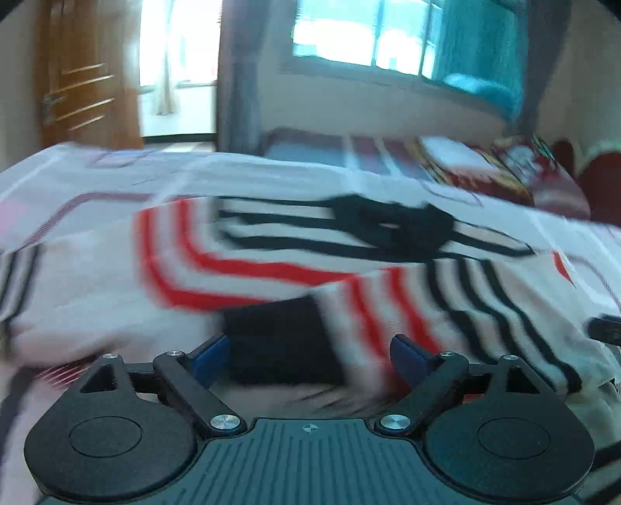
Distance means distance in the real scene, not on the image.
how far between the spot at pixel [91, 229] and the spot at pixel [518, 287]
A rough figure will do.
16 in.

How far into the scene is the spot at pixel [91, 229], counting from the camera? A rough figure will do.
9 in.

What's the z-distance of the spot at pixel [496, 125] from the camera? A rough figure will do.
59 in.

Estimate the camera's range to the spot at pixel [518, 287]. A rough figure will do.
8 in.

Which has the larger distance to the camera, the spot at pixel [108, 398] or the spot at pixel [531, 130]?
The spot at pixel [531, 130].

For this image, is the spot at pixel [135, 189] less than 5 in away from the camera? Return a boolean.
False

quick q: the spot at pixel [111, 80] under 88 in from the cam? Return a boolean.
True

